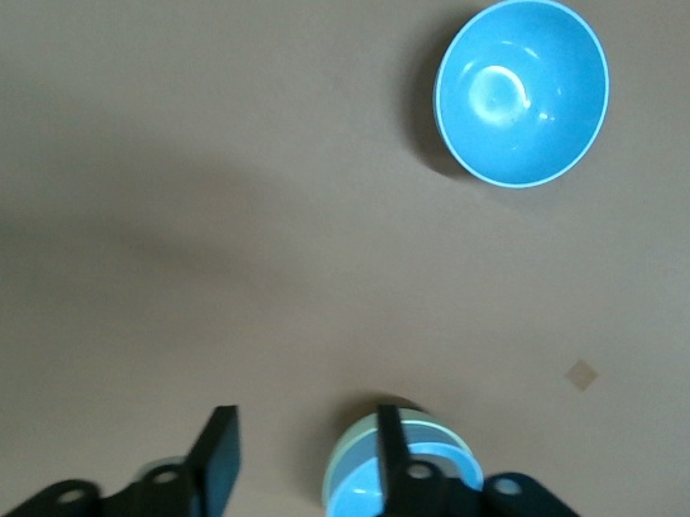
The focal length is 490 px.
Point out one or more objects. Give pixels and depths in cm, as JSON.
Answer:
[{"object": "green bowl", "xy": [345, 465], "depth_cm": 40.6}]

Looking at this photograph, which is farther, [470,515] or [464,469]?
[464,469]

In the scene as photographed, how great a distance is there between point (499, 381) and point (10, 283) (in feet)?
1.453

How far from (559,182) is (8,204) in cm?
46.0

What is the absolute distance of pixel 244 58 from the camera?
0.375 m

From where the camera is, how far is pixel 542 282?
1.505 feet

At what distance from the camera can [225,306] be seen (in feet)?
1.390

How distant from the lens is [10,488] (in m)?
0.439

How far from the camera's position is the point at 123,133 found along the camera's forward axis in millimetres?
376

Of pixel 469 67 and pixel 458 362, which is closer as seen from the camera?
pixel 469 67

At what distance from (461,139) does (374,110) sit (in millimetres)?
75

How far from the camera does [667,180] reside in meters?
0.450

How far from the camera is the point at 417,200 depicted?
0.423 meters

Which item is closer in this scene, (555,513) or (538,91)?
(555,513)

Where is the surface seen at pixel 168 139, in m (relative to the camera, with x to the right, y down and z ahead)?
(-0.139, -0.094, 0.382)

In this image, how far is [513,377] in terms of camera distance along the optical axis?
48.1cm

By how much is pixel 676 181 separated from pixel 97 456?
23.14 inches

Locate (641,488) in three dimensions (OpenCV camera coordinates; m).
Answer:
(0.322, 0.250, 0.539)
